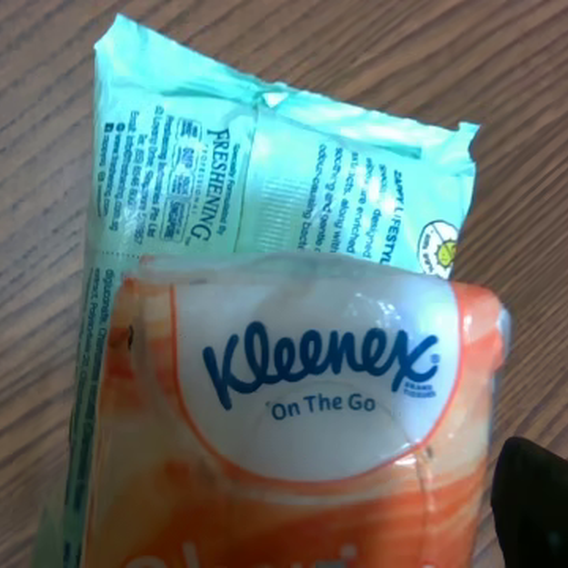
1. What's the left-right, up-down, front-back correction to get the jaws on the printed packet at (248, 166)?
Options: 0.006 m right, 0.051 m up, 0.019 m forward | 0.006 m right, 0.051 m down, 0.019 m forward
0.006 m right, 0.051 m up, 0.019 m forward
